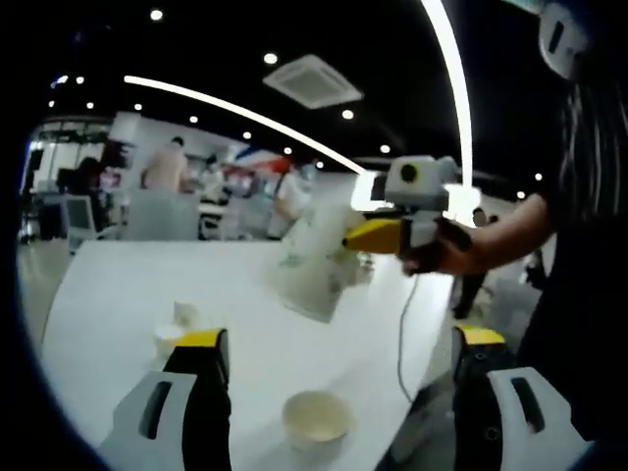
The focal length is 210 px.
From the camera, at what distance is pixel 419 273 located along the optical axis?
250 mm

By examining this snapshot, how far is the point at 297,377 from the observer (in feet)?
1.04

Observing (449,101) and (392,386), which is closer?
(392,386)

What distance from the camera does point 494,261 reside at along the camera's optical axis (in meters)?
0.23

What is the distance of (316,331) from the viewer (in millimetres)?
493

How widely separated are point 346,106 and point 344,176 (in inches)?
119.27

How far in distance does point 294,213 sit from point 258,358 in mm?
1439

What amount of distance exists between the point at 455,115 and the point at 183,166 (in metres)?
3.81

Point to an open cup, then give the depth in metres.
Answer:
(316, 418), 0.162 metres

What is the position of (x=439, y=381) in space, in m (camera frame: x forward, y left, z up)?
(0.358, -0.236, -0.318)

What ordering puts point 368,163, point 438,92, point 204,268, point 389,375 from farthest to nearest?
1. point 368,163
2. point 438,92
3. point 204,268
4. point 389,375

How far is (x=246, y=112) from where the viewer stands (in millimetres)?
2948

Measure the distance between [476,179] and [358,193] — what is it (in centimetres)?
338.5

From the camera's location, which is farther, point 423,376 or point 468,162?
point 468,162

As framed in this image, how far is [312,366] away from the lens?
35.6 cm

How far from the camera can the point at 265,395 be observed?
0.25 metres

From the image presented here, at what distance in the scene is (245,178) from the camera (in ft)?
16.48

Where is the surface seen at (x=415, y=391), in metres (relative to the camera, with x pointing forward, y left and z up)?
(0.315, -0.157, -0.295)
